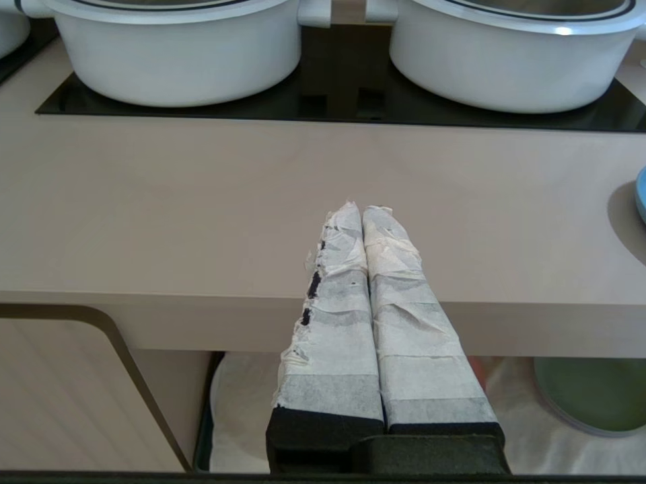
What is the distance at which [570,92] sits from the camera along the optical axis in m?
0.55

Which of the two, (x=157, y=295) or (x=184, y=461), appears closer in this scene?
(x=157, y=295)

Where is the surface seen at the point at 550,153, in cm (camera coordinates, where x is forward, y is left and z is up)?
(51.6, -26.9, 10.5)

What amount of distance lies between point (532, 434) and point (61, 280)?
2.368 ft

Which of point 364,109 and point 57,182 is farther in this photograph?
point 364,109

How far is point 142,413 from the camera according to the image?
1.657 ft

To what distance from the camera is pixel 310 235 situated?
15.86 inches

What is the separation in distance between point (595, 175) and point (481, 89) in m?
0.17

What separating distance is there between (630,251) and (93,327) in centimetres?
49.0

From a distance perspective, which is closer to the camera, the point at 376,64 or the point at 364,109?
the point at 364,109

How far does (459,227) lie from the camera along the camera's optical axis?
16.53 inches

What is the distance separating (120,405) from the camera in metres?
0.49

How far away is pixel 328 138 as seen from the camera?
521 millimetres

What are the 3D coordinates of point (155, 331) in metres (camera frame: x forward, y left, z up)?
(0.394, 0.151, -0.081)

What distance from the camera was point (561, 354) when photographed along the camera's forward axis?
1.354 feet

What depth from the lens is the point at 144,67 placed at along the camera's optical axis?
1.670 feet

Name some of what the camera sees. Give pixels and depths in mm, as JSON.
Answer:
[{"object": "green plate", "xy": [596, 394], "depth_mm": 744}]

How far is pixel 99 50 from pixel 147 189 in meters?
0.20
